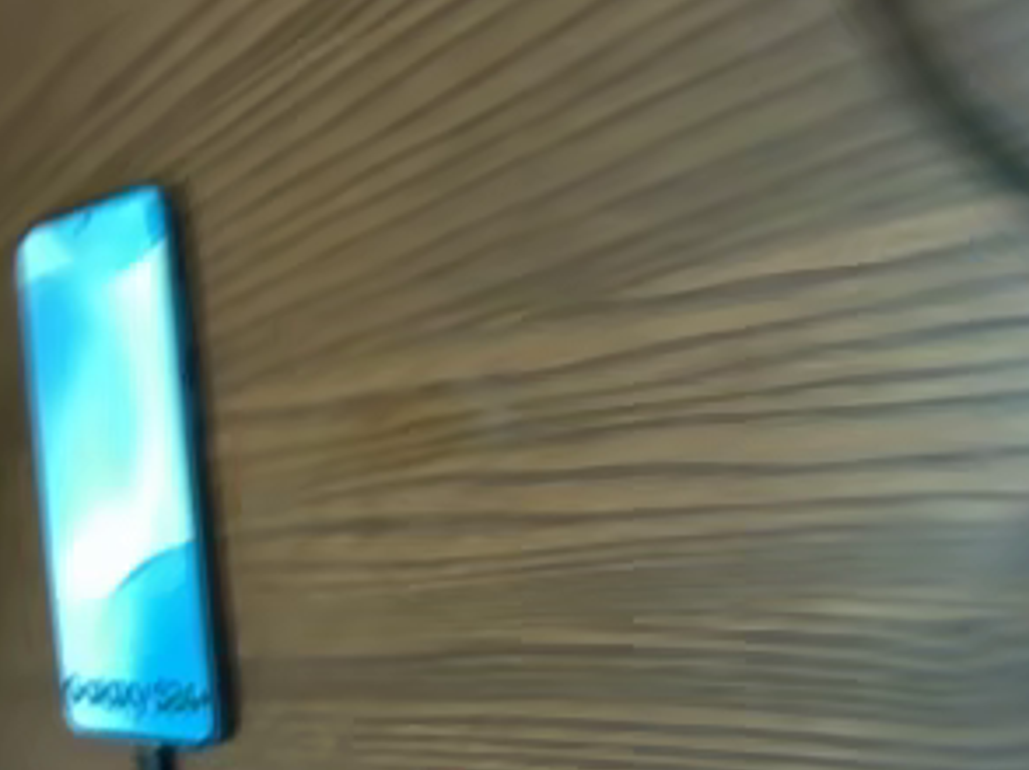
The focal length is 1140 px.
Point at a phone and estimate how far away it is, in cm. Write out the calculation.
Location: (113, 379)
Endpoints: (96, 206), (151, 738)
Size in pixels = √((151 − 96)² + (738 − 206)²) = 535 px
Real size ≈ 15.7 cm
Distance = focal length × real size / size in pixels = 1140 × 15.7 / 535 = 33.5 cm
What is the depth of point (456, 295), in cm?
26.6
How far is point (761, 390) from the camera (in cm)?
22.2
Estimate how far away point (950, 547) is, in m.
0.203
